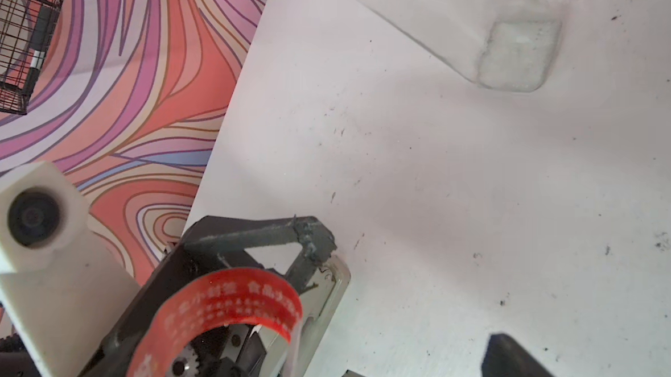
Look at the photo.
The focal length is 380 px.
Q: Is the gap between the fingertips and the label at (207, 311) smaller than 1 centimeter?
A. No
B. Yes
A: A
